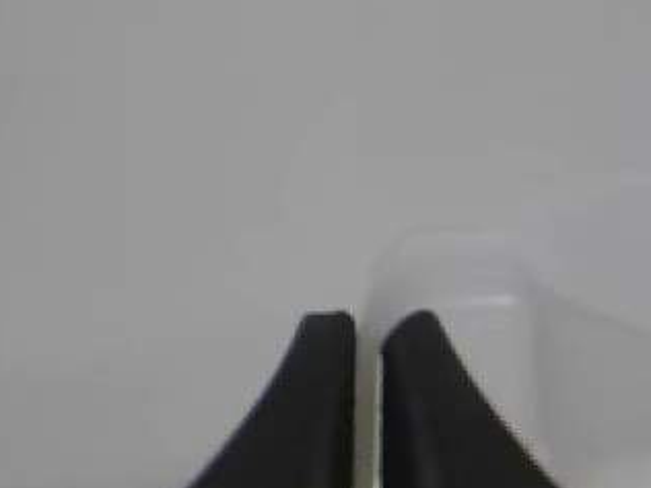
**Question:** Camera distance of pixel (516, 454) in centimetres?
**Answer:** 9.1 centimetres

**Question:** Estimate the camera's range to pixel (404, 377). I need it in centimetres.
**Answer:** 10.3 centimetres

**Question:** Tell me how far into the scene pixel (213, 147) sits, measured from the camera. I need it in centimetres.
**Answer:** 39.4 centimetres

